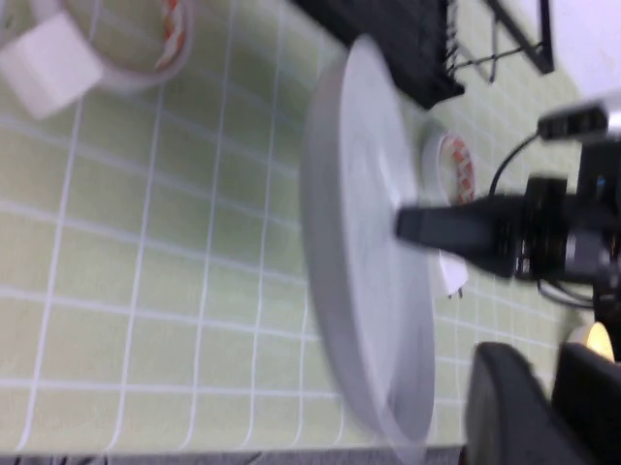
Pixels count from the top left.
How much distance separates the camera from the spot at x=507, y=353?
10.7 cm
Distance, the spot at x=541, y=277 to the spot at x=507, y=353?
26.5 cm
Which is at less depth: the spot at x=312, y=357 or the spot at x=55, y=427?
the spot at x=55, y=427
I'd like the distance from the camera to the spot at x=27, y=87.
28.7 cm
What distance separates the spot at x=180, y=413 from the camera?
37.4 cm
